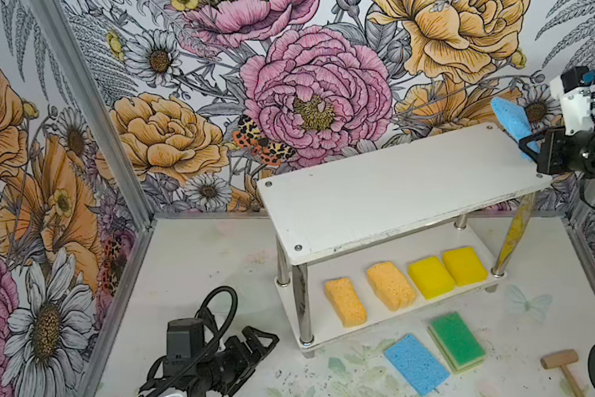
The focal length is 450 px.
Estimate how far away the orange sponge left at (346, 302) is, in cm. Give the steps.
Actual span ≈ 12.3 cm
Edge pixels: (333, 277), (359, 327)
Span in the image = √((359 − 333)² + (327 − 277)²) = 56 px
Distance from the camera = focal length × actual span ÷ span in the image = 450 × 12.3 ÷ 56 = 98.8 cm
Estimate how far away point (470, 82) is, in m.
1.005
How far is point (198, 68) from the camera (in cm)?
97.7
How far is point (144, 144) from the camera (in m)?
1.115
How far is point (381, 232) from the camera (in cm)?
73.5
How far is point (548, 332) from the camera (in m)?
1.035
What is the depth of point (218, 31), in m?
0.916
